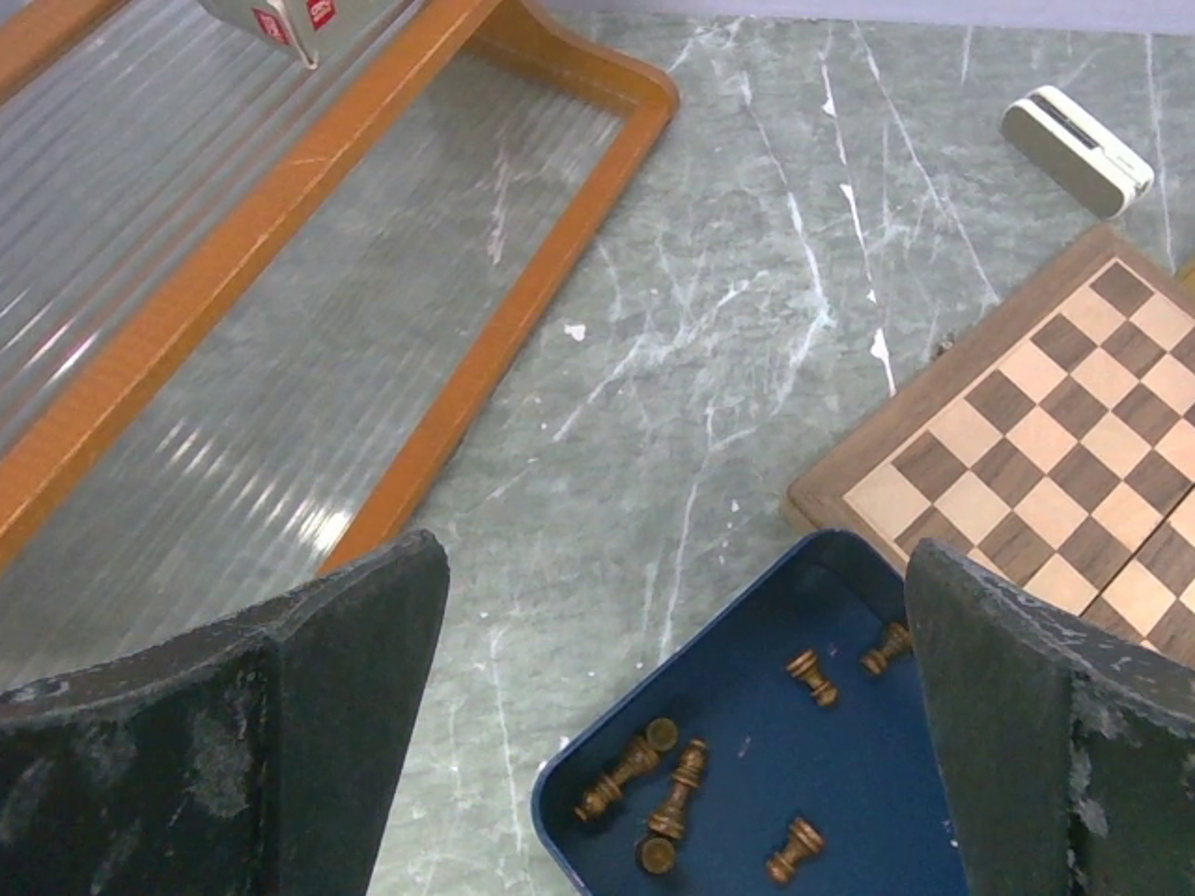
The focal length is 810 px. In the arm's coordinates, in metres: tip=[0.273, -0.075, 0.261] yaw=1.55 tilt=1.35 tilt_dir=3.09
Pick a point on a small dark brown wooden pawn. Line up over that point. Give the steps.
Small dark brown wooden pawn: pixel (803, 844)
Going straight down, the gripper lands at: (625, 728)
Error right in the image ≈ 0.080 m
Error up in the image ≈ -0.046 m
Image right, in the arm's axes = (cos(yaw), sin(yaw)) = (cos(1.55), sin(1.55)) = (0.021, 1.000)
Image up, in the arm's axes = (-sin(yaw), cos(yaw)) = (-1.000, 0.021)
Move = error right * image right + error up * image up = 0.080 * (0.021, 1.000) + (-0.046) * (-1.000, 0.021) = (0.048, 0.079) m
New position = tip + move = (0.273, -0.075) + (0.048, 0.079) = (0.321, 0.004) m
Length of the move = sqrt(0.048^2 + 0.079^2) = 0.092 m
Already lined up (within 0.02 m)? 0.092 >= 0.02, so no
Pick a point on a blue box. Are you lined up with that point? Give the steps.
Blue box: pixel (837, 766)
Going straight down, the gripper lands at: (625, 728)
Error right in the image ≈ 0.099 m
Error up in the image ≈ -0.013 m
Image right, in the arm's axes = (cos(yaw), sin(yaw)) = (cos(1.55), sin(1.55)) = (0.021, 1.000)
Image up, in the arm's axes = (-sin(yaw), cos(yaw)) = (-1.000, 0.021)
Move = error right * image right + error up * image up = 0.099 * (0.021, 1.000) + (-0.013) * (-1.000, 0.021) = (0.015, 0.099) m
New position = tip + move = (0.273, -0.075) + (0.015, 0.099) = (0.288, 0.024) m
Length of the move = sqrt(0.015^2 + 0.099^2) = 0.100 m
Lined up (within 0.02 m)? 0.100 >= 0.02, so no
